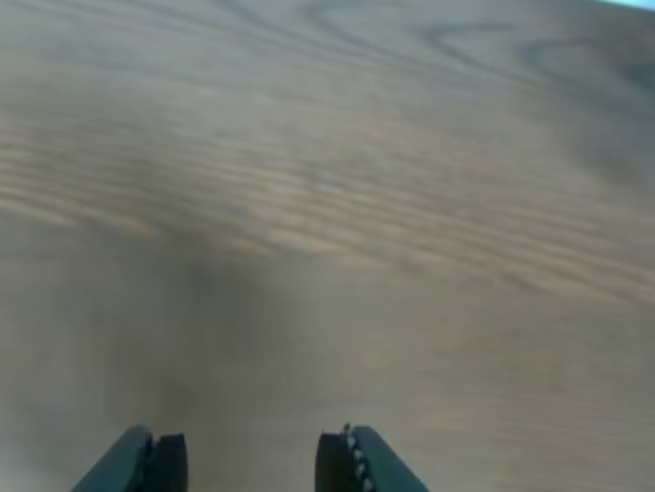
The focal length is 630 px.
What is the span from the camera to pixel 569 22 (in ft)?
2.123

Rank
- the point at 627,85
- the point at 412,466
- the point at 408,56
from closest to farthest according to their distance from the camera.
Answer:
the point at 412,466
the point at 408,56
the point at 627,85

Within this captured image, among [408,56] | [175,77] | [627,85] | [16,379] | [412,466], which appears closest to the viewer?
[16,379]

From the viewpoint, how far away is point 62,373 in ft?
1.166

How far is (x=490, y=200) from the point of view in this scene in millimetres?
509

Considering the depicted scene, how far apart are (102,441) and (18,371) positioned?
65mm

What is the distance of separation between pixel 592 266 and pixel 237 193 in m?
0.277

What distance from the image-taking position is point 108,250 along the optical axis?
400 mm

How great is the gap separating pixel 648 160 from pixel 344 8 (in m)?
0.299

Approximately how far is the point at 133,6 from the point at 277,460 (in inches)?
15.03

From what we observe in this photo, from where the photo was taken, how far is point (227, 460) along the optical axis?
360mm

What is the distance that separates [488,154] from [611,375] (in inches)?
7.55

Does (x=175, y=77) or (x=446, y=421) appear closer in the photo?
(x=446, y=421)

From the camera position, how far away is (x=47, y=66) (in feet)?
1.496

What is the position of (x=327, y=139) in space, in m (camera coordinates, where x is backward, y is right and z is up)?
(-0.494, -0.002, 0.084)

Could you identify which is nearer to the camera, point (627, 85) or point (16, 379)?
point (16, 379)

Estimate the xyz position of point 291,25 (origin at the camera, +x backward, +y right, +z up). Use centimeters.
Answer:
(-54.5, -3.3, 19.3)

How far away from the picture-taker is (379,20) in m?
0.578

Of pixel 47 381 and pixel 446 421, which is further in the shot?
pixel 446 421

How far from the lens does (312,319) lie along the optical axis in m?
0.417

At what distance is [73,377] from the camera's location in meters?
0.356

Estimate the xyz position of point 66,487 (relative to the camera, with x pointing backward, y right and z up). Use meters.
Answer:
(-0.328, -0.144, -0.133)
